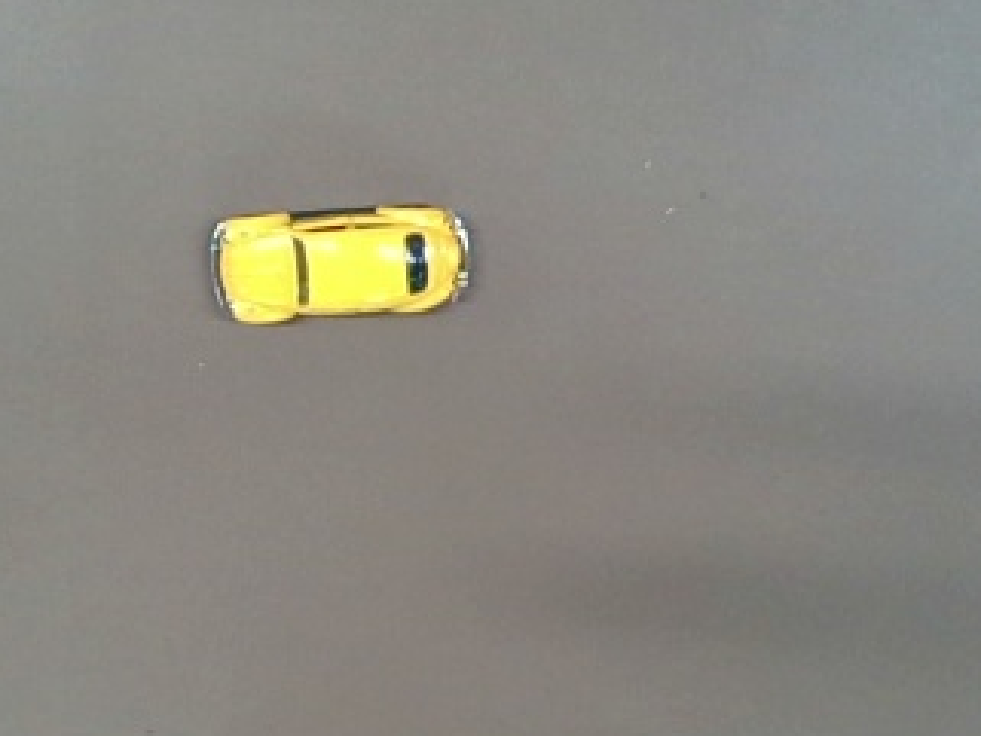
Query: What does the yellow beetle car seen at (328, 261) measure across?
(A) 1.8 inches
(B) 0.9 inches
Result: A
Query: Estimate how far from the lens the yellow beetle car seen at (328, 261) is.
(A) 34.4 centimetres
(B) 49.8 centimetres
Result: B
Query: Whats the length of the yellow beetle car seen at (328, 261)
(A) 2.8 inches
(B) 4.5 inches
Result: B
